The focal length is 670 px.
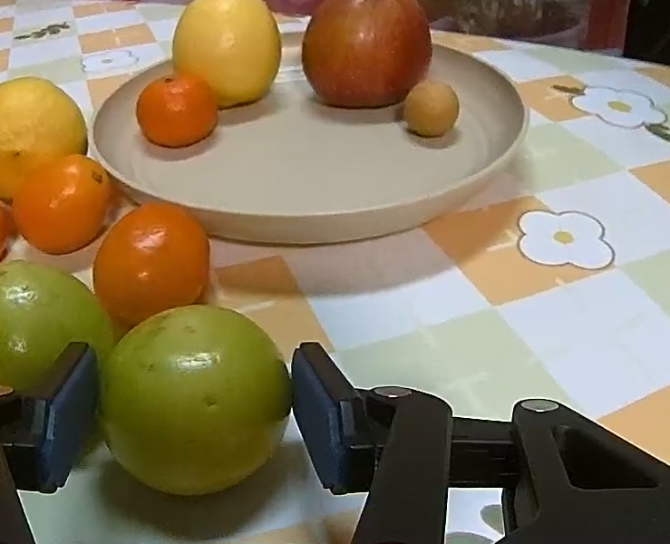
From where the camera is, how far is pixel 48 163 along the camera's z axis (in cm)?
24.1

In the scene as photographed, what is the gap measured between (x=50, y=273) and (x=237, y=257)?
86 millimetres

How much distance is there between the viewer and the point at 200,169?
29.5 centimetres

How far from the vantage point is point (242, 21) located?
1.039ft

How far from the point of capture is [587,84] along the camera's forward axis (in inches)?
14.81

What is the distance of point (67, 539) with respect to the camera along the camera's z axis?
0.153 metres

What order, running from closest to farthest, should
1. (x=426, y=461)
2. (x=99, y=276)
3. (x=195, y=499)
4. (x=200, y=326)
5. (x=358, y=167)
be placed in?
(x=426, y=461) → (x=200, y=326) → (x=195, y=499) → (x=99, y=276) → (x=358, y=167)

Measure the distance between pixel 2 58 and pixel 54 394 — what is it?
17.02 inches

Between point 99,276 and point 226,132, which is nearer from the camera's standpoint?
point 99,276

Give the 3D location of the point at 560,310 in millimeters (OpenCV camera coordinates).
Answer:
(77, 14, 223)

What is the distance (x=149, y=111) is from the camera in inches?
11.72

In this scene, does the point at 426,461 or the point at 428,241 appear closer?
the point at 426,461

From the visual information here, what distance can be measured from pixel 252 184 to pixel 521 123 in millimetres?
118

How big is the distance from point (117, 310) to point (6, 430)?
110mm

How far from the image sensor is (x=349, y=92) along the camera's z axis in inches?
12.61

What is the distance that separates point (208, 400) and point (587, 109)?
29.3 centimetres

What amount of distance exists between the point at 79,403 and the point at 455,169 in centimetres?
21.0

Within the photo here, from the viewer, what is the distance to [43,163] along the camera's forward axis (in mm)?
243

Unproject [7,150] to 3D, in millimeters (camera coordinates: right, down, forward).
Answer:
(-129, -47, 243)

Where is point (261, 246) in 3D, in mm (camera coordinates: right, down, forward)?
(-27, -10, 253)

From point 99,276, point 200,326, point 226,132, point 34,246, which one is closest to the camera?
point 200,326

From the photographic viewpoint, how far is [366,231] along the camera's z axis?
9.27 inches

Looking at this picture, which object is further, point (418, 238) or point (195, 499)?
point (418, 238)
